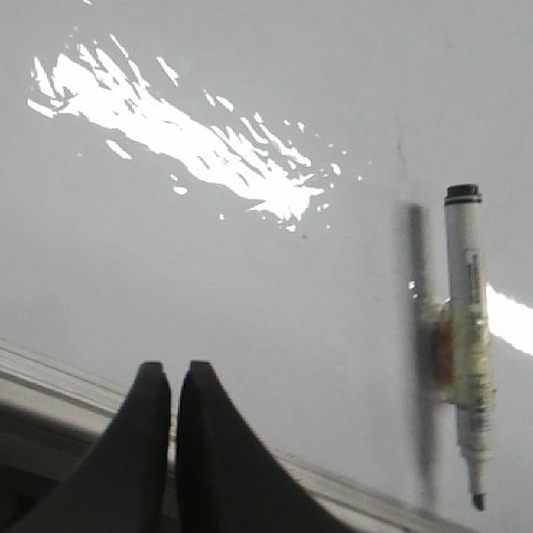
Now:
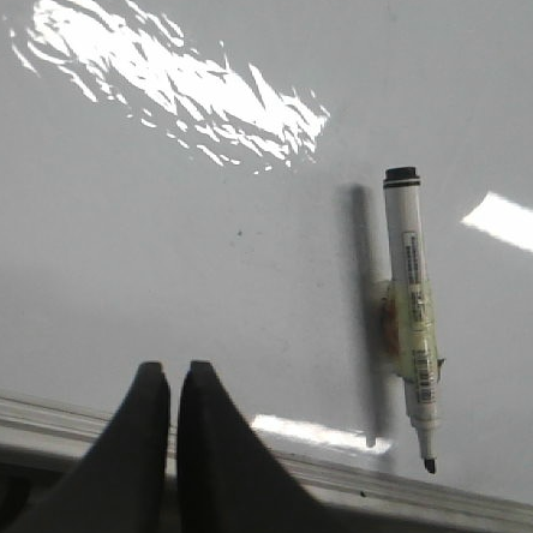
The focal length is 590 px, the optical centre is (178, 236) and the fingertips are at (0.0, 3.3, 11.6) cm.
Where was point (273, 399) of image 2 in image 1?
[325, 414]
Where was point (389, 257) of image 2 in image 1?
[447, 276]
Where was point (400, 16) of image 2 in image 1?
[458, 43]
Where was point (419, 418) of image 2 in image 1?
[472, 447]
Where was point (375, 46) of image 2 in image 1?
[430, 74]
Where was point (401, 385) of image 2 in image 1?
[452, 414]
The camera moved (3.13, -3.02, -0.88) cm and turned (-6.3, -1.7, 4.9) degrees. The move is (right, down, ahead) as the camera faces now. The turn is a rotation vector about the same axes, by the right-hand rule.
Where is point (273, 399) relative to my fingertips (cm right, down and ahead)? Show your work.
Same point in image 1: (325, 414)
Lens distortion: small
Corrected for the turn = (325, 414) rotated by (6.3, 1.7, -4.9) degrees = (351, 333)
Disparity in x = 351 − 273 = 78 px
Pixels from centre = 351 − 178 = 173 px
Depth = (focal length × move right − pixels from centre × move ahead) ÷ disparity = (590 × 3.13 − 173 × (-0.88)) ÷ 78 = (1846.7 − (-152.24)) ÷ 78 = 1998.94 ÷ 78 = 25.6 cm
Right of the camera = (x − centre x) × depth ÷ focal length = (273 − 178) × 25.6 ÷ 590 = 4.1 cm
Down from the camera = (y − centre y) × depth ÷ focal length = (399 − 236) × 25.6 ÷ 590 = 7.1 cm
Offset = (right, down, depth) − fingertips = (4.1, 7.1, 25.6) − (0.0, 3.3, 11.6) = (4.1, 3.8, 14.0) cm
Between the fingers? no
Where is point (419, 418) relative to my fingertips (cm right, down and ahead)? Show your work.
Same point in image 1: (472, 447)
Lens distortion: small
Corrected for the turn = (472, 447) rotated by (6.3, 1.7, -4.9) degrees = (499, 353)
Disparity in x = 499 − 419 = 80 px
Pixels from centre = 499 − 178 = 321 px
Depth = (focal length × move right − pixels from centre × move ahead) ÷ disparity = (590 × 3.13 − 321 × (-0.88)) ÷ 80 = (1846.7 − (-282.48)) ÷ 80 = 2129.18 ÷ 80 = 26.6 cm
Right of the camera ≈ 10.7 cm
Down from the camera ≈ 8.1 cm
Offset = (right, down, depth) − fingertips = (10.7, 8.1, 26.6) − (0.0, 3.3, 11.6) = (10.7, 4.8, 15.0) cm
Between the fingers? no
